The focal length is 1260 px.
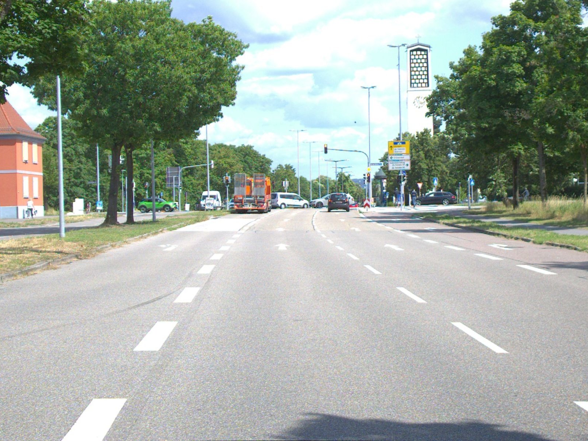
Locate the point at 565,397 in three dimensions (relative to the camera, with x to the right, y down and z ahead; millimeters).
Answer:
(2090, 1355, 9717)

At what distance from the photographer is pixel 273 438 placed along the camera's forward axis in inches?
311

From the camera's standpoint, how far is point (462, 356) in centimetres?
1203

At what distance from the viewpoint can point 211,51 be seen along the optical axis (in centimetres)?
5782

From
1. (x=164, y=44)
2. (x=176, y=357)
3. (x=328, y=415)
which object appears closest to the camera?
(x=328, y=415)

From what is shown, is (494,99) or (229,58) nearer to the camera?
(229,58)

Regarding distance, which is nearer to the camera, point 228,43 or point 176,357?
point 176,357

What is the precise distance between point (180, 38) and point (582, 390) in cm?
4904

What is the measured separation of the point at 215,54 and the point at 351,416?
189ft

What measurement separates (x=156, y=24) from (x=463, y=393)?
50.0 meters

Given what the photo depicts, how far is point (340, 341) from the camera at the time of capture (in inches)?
521

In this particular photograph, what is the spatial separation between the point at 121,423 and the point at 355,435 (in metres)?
1.59

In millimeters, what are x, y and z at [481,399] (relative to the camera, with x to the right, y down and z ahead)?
(1421, 1351, 9572)

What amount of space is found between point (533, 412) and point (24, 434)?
11.7 feet

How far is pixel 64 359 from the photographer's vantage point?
11650mm

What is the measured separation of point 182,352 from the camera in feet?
39.7

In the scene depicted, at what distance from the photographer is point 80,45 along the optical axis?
3207 cm

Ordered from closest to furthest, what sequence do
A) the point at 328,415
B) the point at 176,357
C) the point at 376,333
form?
1. the point at 328,415
2. the point at 176,357
3. the point at 376,333

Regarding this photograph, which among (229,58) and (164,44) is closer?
(164,44)

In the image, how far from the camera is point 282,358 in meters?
11.8

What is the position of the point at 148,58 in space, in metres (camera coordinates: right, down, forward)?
(-6.70, -7.39, 57.88)

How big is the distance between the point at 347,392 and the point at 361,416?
3.10 feet

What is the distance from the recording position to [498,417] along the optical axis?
873 cm
